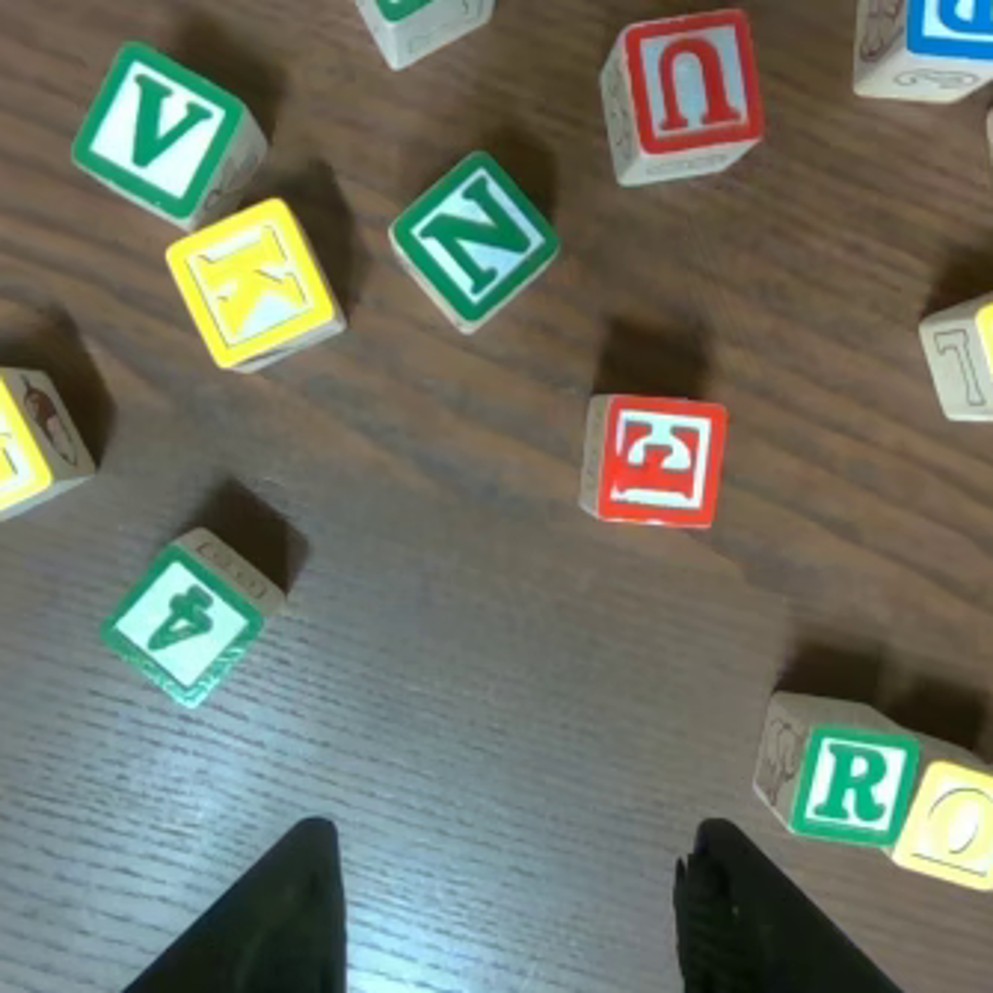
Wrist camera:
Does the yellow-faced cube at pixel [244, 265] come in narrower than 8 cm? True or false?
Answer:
True.
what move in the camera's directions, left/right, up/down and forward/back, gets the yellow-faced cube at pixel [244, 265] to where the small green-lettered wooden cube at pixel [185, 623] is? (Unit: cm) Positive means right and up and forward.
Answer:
-1.6, -8.3, 0.9
